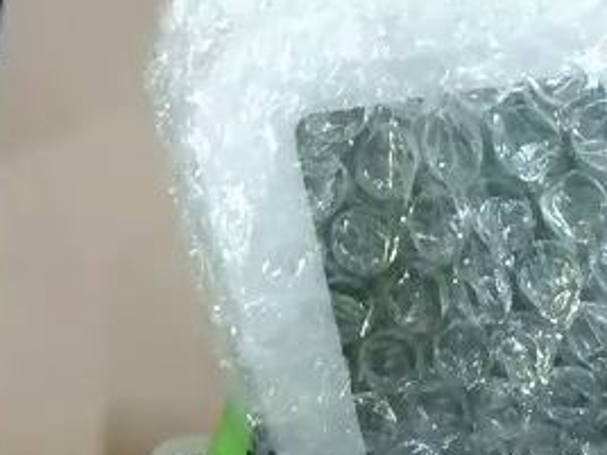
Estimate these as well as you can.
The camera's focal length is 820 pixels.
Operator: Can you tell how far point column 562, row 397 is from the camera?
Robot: Around 0.110 meters.
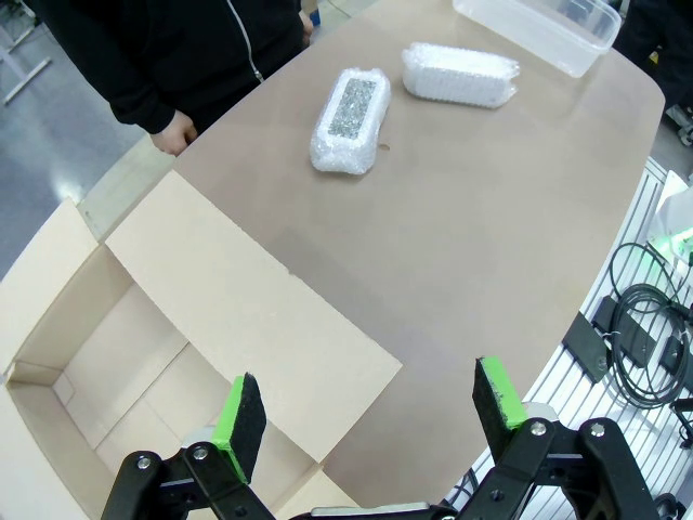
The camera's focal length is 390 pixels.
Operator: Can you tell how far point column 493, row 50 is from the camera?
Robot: Around 0.609 meters.
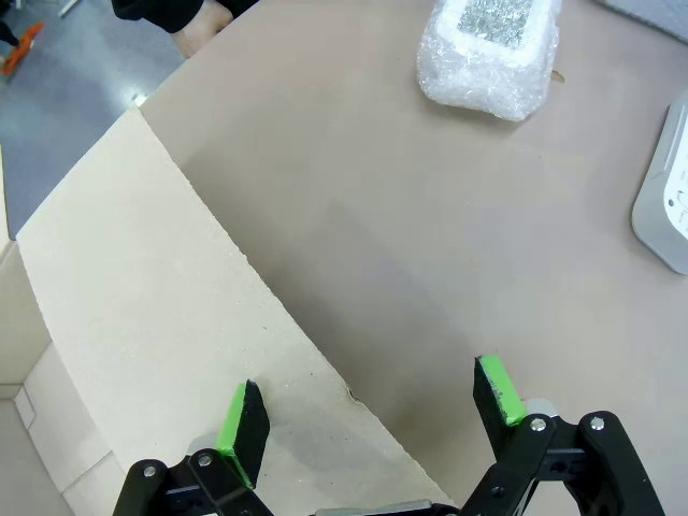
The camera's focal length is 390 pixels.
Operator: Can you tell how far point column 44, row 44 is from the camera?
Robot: Around 1.616 meters.
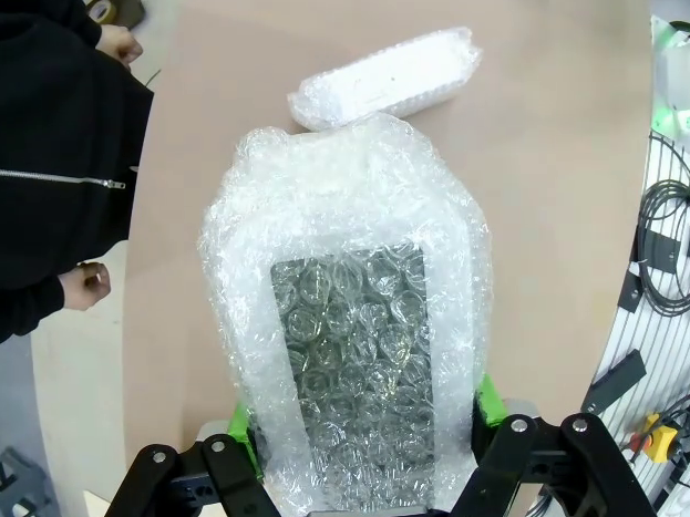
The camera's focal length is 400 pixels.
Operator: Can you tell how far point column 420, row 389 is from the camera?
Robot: Around 0.109 meters.
